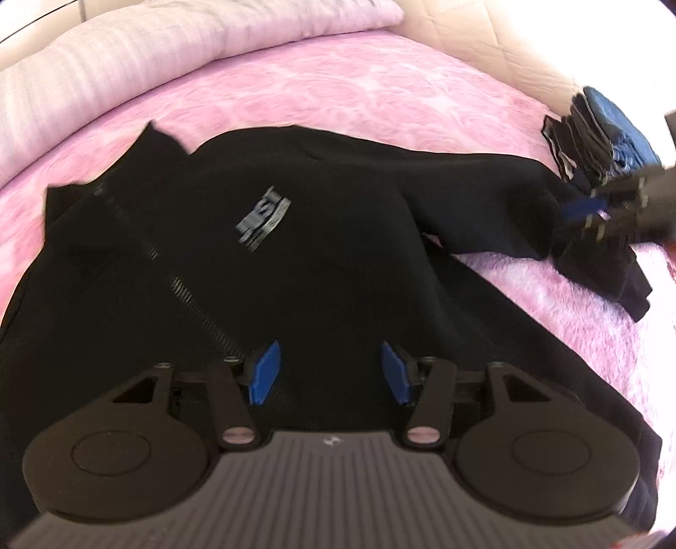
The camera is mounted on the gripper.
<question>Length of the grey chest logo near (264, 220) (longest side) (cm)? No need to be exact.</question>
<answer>5 cm</answer>
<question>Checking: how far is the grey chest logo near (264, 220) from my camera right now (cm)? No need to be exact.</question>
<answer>25 cm</answer>
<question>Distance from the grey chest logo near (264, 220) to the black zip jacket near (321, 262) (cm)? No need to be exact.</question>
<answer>6 cm</answer>
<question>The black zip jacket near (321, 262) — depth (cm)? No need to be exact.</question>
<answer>23 cm</answer>
